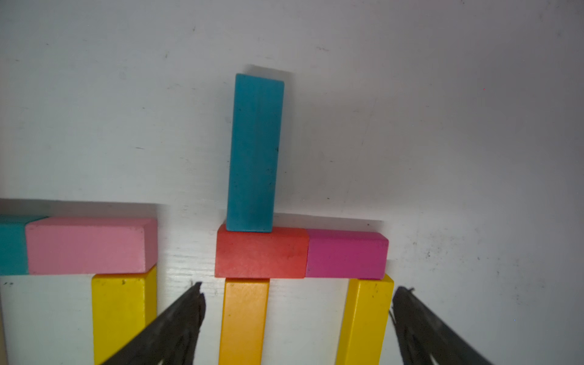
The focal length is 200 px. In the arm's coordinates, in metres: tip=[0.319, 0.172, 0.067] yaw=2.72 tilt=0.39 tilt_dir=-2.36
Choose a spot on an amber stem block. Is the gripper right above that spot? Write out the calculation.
Amber stem block: at (243, 319)
Where the gripper would land: (282, 257)
Error right in the picture ≈ -0.026 m
Error up in the picture ≈ -0.039 m
Picture right, in the arm's axes = (cos(yaw), sin(yaw)) = (cos(2.72), sin(2.72)) = (-0.912, 0.409)
Picture up, in the arm's axes = (-sin(yaw), cos(yaw)) = (-0.409, -0.912)
Move = error right · picture right + error up · picture up = -0.026 · (-0.912, 0.409) + (-0.039) · (-0.409, -0.912) = (0.040, 0.025) m
Target = tip + move = (0.319, 0.172) + (0.040, 0.025) = (0.359, 0.197) m
Length of the move = √(0.040² + 0.025²) = 0.047 m
Lined up (within 0.02 m)? 0.047 ≥ 0.02, so no
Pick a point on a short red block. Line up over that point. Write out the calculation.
Short red block: at (253, 249)
Where the gripper would land: (282, 257)
Error right in the picture ≈ -0.019 m
Error up in the picture ≈ 0.007 m
Picture right, in the arm's axes = (cos(yaw), sin(yaw)) = (cos(2.72), sin(2.72)) = (-0.912, 0.409)
Picture up, in the arm's axes = (-sin(yaw), cos(yaw)) = (-0.409, -0.912)
Move = error right · picture right + error up · picture up = -0.019 · (-0.912, 0.409) + 0.007 · (-0.409, -0.912) = (0.014, -0.014) m
Target = tip + move = (0.319, 0.172) + (0.014, -0.014) = (0.333, 0.158) m
Length of the move = √(0.014² + (-0.014)²) = 0.01980 m
Already lined up (within 0.02 m)? 0.01980 < 0.02, so yes
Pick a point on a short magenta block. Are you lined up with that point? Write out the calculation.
Short magenta block: at (345, 254)
Where the gripper would land: (282, 257)
Error right in the picture ≈ 0.045 m
Error up in the picture ≈ -0.001 m
Picture right, in the arm's axes = (cos(yaw), sin(yaw)) = (cos(2.72), sin(2.72)) = (-0.912, 0.409)
Picture up, in the arm's axes = (-sin(yaw), cos(yaw)) = (-0.409, -0.912)
Move = error right · picture right + error up · picture up = 0.045 · (-0.912, 0.409) + (-0.001) · (-0.409, -0.912) = (-0.041, 0.019) m
Target = tip + move = (0.319, 0.172) + (-0.041, 0.019) = (0.278, 0.191) m
Length of the move = √((-0.041)² + 0.019²) = 0.045 m
Lined up (within 0.02 m)? 0.045 ≥ 0.02, so no
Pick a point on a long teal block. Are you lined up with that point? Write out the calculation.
Long teal block: at (254, 151)
Where the gripper would land: (282, 257)
Error right in the picture ≈ -0.018 m
Error up in the picture ≈ 0.064 m
Picture right, in the arm's axes = (cos(yaw), sin(yaw)) = (cos(2.72), sin(2.72)) = (-0.912, 0.409)
Picture up, in the arm's axes = (-sin(yaw), cos(yaw)) = (-0.409, -0.912)
Move = error right · picture right + error up · picture up = -0.018 · (-0.912, 0.409) + 0.064 · (-0.409, -0.912) = (-0.010, -0.066) m
Target = tip + move = (0.319, 0.172) + (-0.010, -0.066) = (0.309, 0.106) m
Length of the move = √((-0.010)² + (-0.066)²) = 0.067 m
Lined up (within 0.02 m)? 0.067 ≥ 0.02, so no
